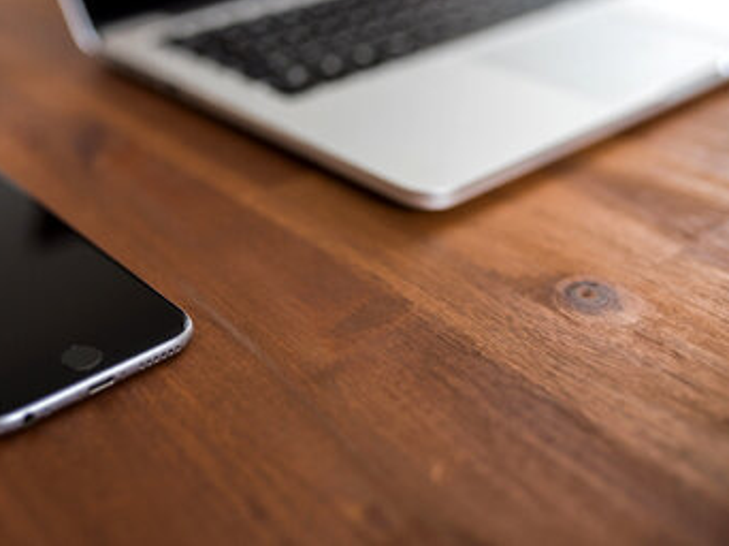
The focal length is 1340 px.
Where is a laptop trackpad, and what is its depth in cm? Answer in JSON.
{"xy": [608, 56], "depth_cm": 59.4}
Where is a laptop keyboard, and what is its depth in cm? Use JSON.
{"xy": [395, 20], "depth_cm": 64.4}
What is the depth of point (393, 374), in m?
0.42
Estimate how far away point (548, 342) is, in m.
0.43
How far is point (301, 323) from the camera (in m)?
0.44
